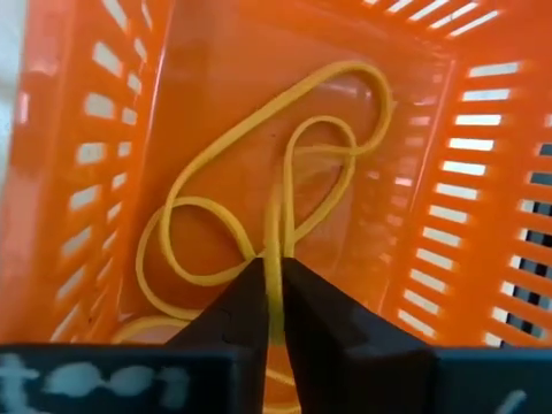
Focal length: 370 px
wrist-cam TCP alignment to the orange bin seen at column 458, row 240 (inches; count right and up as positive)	[+2.2, +0.3]
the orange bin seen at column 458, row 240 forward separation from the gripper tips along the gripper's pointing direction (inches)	0.2
